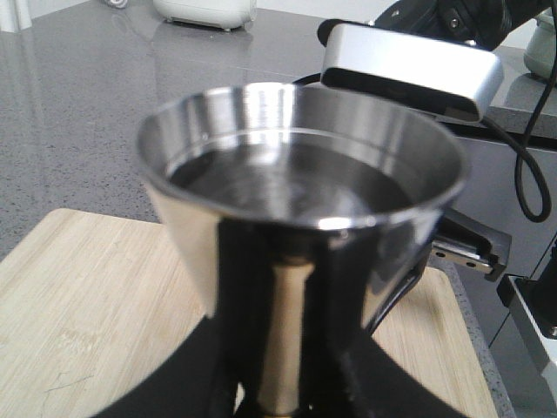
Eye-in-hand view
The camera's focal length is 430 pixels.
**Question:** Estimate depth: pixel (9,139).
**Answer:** 39.6 centimetres

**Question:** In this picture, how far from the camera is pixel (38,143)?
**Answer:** 40.0 centimetres

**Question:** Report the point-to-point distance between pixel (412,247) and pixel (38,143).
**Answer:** 41.6 centimetres

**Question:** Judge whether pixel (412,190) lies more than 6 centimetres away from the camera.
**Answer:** Yes

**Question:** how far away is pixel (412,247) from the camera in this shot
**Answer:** 6.7 centimetres

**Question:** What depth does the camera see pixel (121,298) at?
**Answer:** 24.2 centimetres

